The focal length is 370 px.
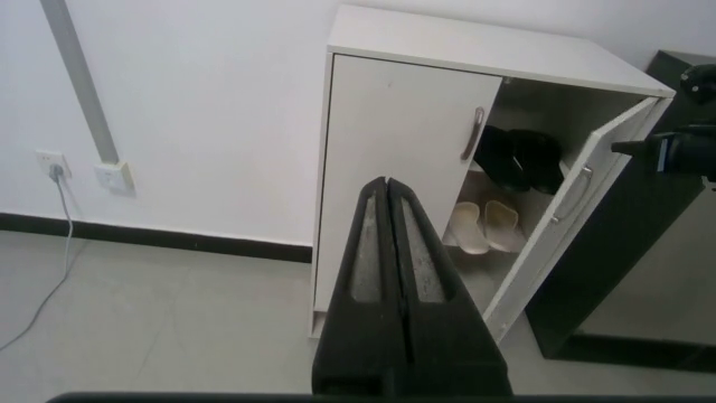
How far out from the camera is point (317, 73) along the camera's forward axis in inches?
28.67

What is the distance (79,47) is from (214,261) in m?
0.59

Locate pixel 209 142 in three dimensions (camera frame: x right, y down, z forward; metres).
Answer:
(-0.335, -0.145, 0.840)

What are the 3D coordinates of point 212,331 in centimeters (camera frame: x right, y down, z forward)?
(-35.2, 30.6, 89.5)

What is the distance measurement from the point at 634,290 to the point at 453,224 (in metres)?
0.39

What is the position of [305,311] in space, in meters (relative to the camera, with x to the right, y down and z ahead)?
(-0.133, 0.277, 0.970)

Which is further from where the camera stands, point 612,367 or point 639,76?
point 612,367

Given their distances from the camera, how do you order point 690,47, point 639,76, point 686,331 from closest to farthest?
point 639,76, point 690,47, point 686,331

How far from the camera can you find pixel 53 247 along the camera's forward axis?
3.340 feet

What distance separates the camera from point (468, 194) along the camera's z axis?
84.9 centimetres

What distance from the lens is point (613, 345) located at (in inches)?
36.98

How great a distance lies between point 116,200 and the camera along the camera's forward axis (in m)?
0.96

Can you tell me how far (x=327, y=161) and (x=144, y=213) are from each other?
2.251ft

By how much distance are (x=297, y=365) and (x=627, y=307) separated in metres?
0.75

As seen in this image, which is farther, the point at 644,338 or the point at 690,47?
the point at 644,338

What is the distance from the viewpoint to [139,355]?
83.3 cm

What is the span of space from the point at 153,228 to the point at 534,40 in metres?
1.01

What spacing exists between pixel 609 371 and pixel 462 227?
60.4 cm

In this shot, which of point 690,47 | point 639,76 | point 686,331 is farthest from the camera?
point 686,331

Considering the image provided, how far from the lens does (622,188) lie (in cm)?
72.9

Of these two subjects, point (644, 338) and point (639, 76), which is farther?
point (644, 338)

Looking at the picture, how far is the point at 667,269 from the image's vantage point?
71.1 centimetres

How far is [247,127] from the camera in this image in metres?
0.81
